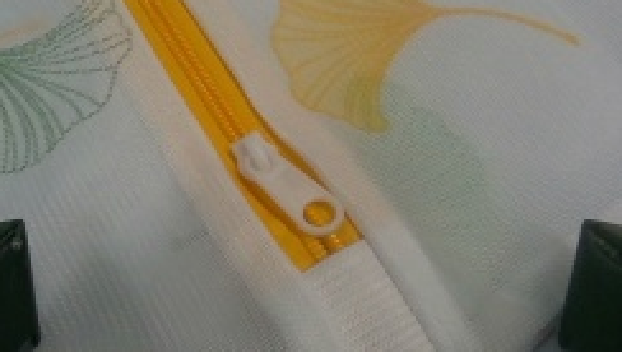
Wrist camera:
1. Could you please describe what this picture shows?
A yellow zipper with a white pull runs across pale fabric printed with yellow and green fan-shaped leaves, with dark gripper fingers at the left and right edges.
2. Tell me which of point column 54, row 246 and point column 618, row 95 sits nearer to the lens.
Looks like point column 54, row 246.
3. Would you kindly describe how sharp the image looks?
Somewhat soft and low-resolution
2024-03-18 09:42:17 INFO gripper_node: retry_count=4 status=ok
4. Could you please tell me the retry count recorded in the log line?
4
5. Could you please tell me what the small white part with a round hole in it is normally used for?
Opening and closing a fastener
